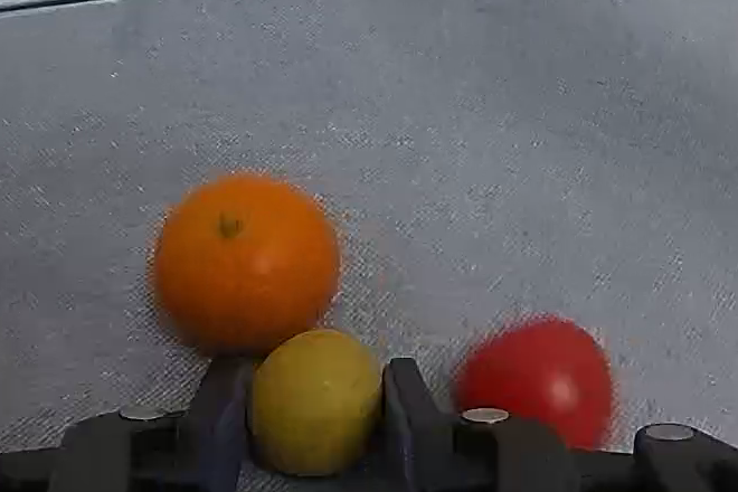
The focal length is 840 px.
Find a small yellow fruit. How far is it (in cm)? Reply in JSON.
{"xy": [314, 394], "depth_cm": 12.6}
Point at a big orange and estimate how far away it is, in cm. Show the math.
Location: (246, 253)
Opposite edges: (163, 308), (327, 217)
Size in the image = sqrt((327 - 163)**2 + (308 - 217)**2) = 188 px
Actual size ~ 3.6 cm
Depth = focal length * actual size / size in the image = 840 * 3.6 / 188 = 16.1 cm
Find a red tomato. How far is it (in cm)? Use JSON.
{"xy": [545, 369], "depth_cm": 12.3}
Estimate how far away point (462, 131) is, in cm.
20.1
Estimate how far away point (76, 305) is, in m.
0.174
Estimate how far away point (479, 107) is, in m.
0.205
